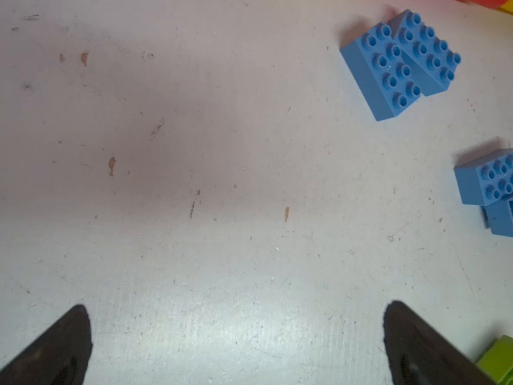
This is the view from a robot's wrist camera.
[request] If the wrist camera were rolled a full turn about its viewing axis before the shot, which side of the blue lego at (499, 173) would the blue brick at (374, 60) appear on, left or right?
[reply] left
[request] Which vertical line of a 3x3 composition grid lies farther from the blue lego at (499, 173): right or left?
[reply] left
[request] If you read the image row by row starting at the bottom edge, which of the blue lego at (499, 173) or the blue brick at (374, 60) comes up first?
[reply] the blue lego
